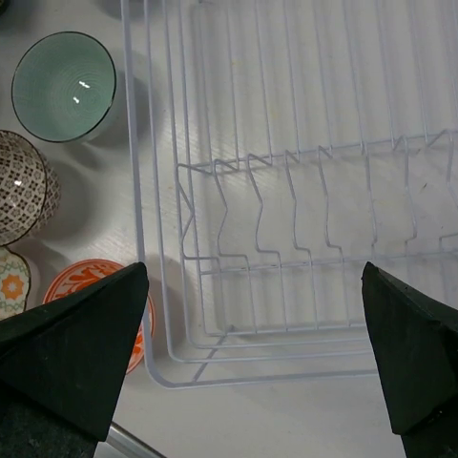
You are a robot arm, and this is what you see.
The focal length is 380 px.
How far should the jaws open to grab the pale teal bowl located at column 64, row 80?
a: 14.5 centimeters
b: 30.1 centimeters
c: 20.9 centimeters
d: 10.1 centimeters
d
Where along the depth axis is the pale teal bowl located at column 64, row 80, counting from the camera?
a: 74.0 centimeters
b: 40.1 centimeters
b
